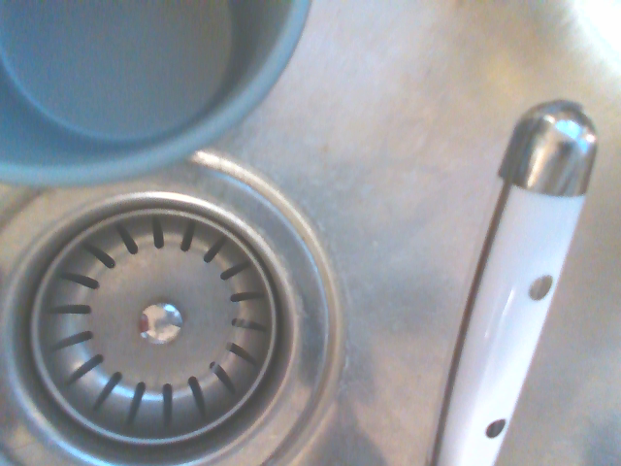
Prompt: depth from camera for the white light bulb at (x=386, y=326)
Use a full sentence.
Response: There isn't a white light bulb in this view.

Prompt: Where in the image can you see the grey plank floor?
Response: This image doesn't seem to have a grey plank floor in it.

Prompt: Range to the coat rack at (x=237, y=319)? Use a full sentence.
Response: I can't answer that: there isn't a coat rack in the photo.

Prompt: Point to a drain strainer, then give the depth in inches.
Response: (x=154, y=324), 8.1 inches

